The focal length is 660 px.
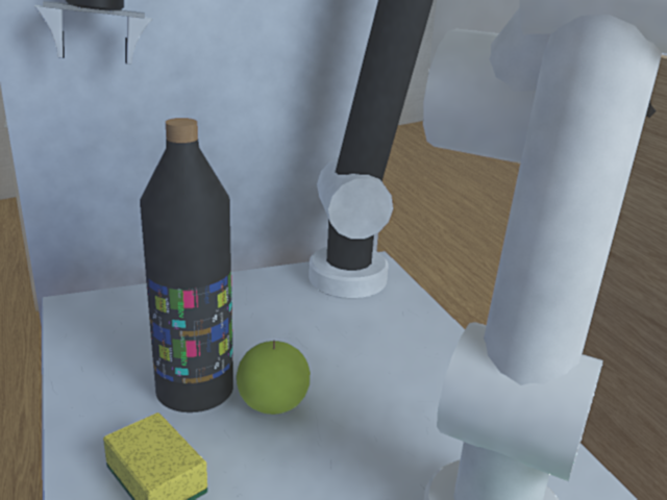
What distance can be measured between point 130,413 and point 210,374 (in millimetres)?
98

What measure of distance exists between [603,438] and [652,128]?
19.27 inches

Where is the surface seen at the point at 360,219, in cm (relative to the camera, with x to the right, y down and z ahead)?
(3.7, -4.2, 91.0)

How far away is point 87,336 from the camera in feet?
2.747

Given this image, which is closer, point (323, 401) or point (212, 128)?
point (323, 401)

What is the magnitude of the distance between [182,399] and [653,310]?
65.3 cm

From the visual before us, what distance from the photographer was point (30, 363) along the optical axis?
2046mm

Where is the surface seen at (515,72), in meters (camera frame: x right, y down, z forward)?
(0.129, -0.126, 0.467)

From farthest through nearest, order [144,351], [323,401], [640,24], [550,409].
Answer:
[144,351]
[323,401]
[550,409]
[640,24]

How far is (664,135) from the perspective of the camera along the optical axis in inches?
34.38

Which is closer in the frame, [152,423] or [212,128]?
[152,423]

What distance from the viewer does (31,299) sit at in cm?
238.2

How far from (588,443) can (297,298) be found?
54.9cm

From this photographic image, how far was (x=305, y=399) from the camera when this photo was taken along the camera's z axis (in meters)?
0.748

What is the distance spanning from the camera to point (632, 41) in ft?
1.320

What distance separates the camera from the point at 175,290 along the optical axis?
65.1 centimetres

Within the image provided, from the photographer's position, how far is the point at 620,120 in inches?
16.52
